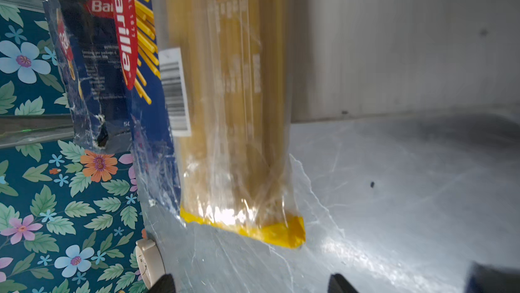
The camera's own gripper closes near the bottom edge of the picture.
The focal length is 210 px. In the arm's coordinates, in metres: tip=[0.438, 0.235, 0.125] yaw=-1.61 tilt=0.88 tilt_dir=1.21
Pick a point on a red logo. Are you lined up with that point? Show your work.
Red logo: at (124, 9)
Going straight down, the gripper lands at: (350, 212)
Gap right in the image ≈ -0.109 m
Gap up in the image ≈ 0.132 m
Image right, in the arm's axes = (cos(yaw), sin(yaw)) = (cos(-1.61), sin(-1.61)) = (-0.039, -0.999)
Image up, in the arm's axes = (-sin(yaw), cos(yaw)) = (0.999, -0.039)
Move = gap right × image right + gap up × image up = -0.109 × (-0.039, -0.999) + 0.132 × (0.999, -0.039) = (0.136, 0.104) m
Target = tip + move = (0.438, 0.235) + (0.136, 0.104) = (0.574, 0.339) m
Distance to move = √(0.136² + 0.104²) = 0.171 m
Lined up (within 0.02 m)? 0.171 ≥ 0.02, so no
